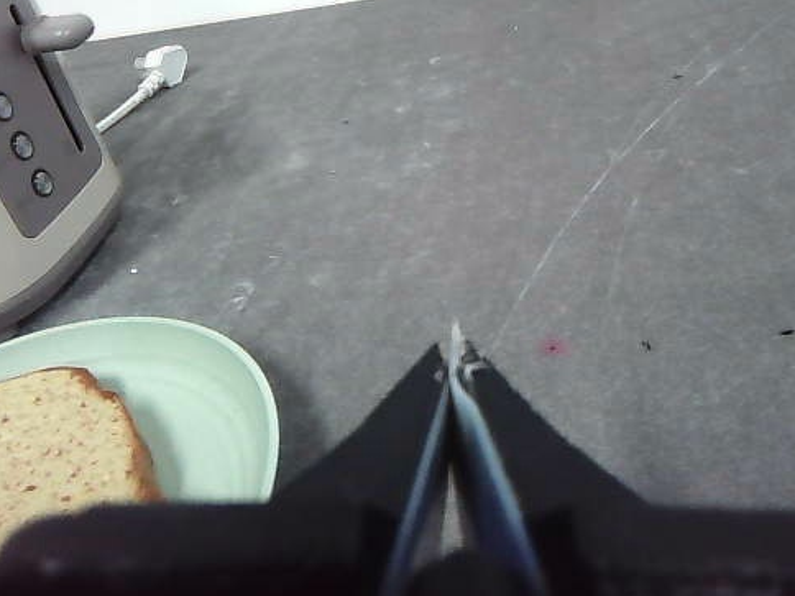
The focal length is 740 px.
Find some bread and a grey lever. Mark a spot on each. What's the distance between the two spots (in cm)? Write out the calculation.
Bread: pixel (43, 442), depth ~ 27.7 cm
Grey lever: pixel (48, 33), depth ~ 36.4 cm
Gap across the image ~ 18.0 cm
Depth gap = 36.4 - 27.7 = 8.7 cm
Straight-line distance = sqrt(gap across the image**2 + depth gap**2) = sqrt(18.0**2 + 8.7**2) = 20.0 cm
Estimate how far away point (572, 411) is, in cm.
27.4
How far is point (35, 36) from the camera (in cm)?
36.4
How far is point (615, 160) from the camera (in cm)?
41.9
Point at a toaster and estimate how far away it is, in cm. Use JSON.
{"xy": [18, 176], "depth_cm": 35.9}
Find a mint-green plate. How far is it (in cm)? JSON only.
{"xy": [197, 394], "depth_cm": 30.7}
